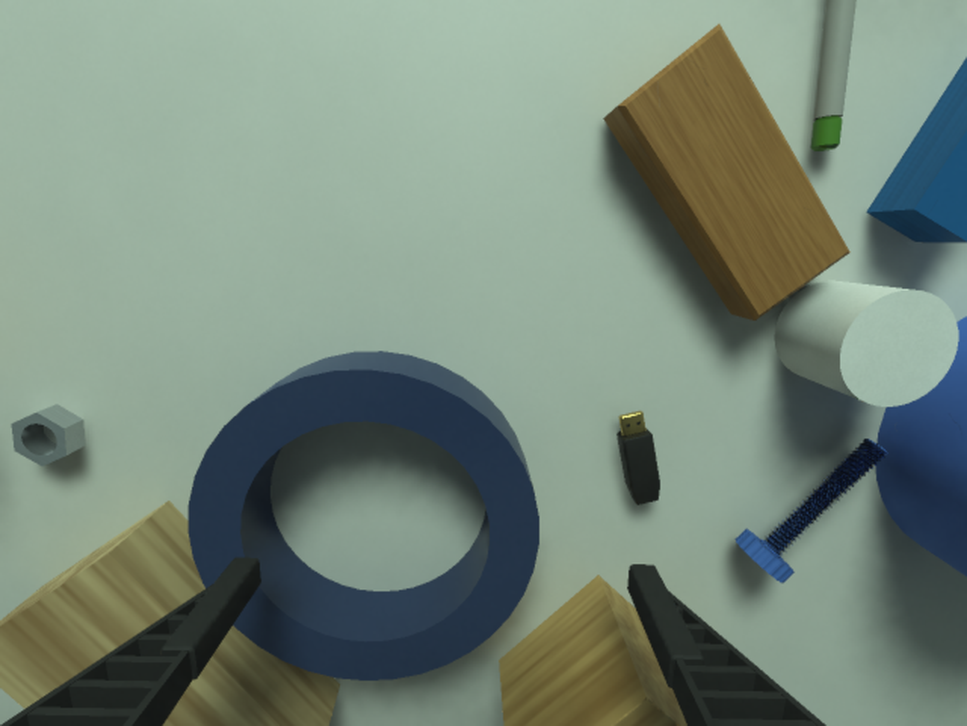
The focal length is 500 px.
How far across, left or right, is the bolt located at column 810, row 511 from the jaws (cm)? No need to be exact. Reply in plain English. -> The off-center distance of the bolt located at column 810, row 511 from the gripper centerline is 12 centimeters right.
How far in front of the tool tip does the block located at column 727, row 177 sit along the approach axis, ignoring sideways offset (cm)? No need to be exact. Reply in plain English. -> The fingertips would draw level with the block located at column 727, row 177 after a forward move of 2 centimeters.
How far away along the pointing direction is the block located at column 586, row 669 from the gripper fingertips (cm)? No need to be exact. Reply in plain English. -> The approach depth from the fingertips to the block located at column 586, row 669 is about 1 centimeter.
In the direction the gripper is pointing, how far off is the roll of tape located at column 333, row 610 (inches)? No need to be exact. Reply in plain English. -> The remaining forward travel before the fingers are even with the roll of tape located at column 333, row 610 is 1 inch.
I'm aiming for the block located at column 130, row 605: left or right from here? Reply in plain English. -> Relative to the end effector, the block located at column 130, row 605 falls on the left.
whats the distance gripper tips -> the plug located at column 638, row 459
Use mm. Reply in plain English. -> Measured at the fingertips, my distance to the plug located at column 638, row 459 is 74 millimeters.
